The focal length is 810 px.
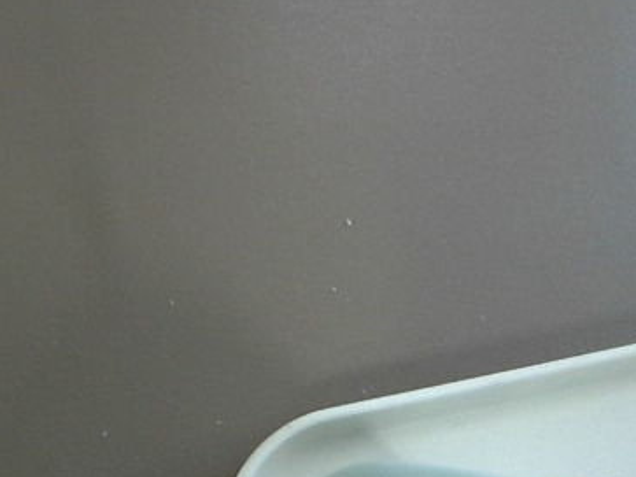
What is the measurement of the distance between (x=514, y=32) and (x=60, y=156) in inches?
5.76

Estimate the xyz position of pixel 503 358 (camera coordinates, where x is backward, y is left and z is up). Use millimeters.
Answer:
(-243, -53, -34)

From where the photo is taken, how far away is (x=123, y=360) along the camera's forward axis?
0.216m

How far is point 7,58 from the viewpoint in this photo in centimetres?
22.3

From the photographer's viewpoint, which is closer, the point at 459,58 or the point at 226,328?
the point at 226,328

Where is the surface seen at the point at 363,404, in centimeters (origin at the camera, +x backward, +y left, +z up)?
(-22.9, -1.2, -4.6)

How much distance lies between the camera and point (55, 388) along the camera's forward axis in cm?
21.1

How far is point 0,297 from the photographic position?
0.693 ft

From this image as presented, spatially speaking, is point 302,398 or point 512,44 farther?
point 512,44

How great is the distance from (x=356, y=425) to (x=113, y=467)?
6.6 cm

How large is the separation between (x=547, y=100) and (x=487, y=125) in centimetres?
2.2

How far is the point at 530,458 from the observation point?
0.780ft

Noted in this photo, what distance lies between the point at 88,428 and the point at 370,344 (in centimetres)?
8.1

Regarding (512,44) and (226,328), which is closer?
(226,328)

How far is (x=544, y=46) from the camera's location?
0.874 ft

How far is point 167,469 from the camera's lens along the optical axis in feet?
0.702

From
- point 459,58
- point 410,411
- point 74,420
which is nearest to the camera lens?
point 74,420

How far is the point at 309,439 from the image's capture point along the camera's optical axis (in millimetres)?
221

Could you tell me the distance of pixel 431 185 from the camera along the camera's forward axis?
0.248 m

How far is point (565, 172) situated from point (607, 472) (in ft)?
0.289

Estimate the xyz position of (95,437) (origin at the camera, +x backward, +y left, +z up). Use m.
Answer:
(-0.211, 0.059, -0.053)

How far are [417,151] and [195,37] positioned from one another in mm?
75

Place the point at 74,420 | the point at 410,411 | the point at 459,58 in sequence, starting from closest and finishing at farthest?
1. the point at 74,420
2. the point at 410,411
3. the point at 459,58
